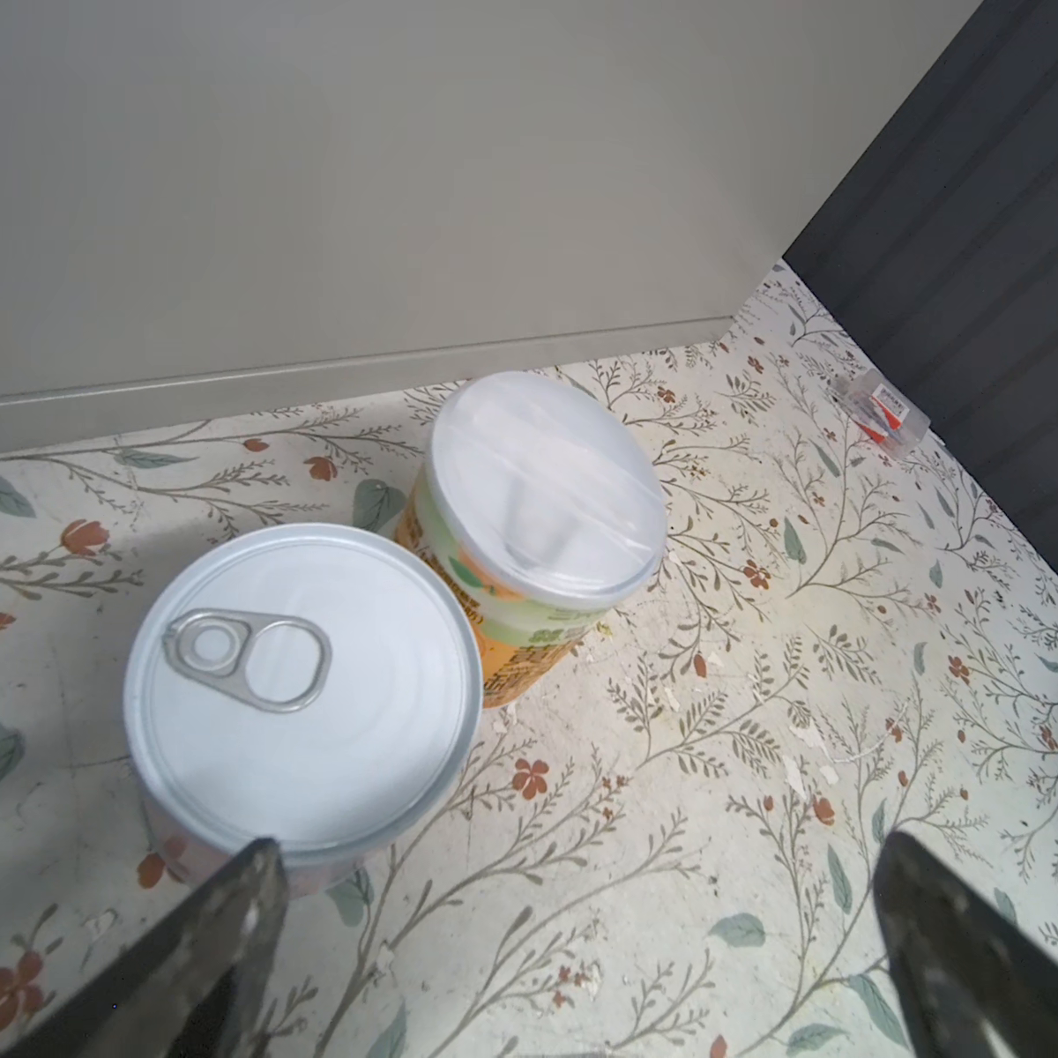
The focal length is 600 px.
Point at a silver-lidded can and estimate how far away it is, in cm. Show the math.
Location: (297, 686)
Endpoints: (256, 531), (348, 873)
Span in the image = √((348 - 256)² + (873 - 531)²) = 354 px
Physical span ≈ 7.6 cm
Distance from the camera = focal length × physical span / span in the image = 600 × 7.6 / 354 = 12.9 cm
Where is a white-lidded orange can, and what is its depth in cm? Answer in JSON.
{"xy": [547, 495], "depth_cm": 16.4}
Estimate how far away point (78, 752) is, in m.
0.16
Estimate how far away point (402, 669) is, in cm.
14.7
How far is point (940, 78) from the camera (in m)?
0.57
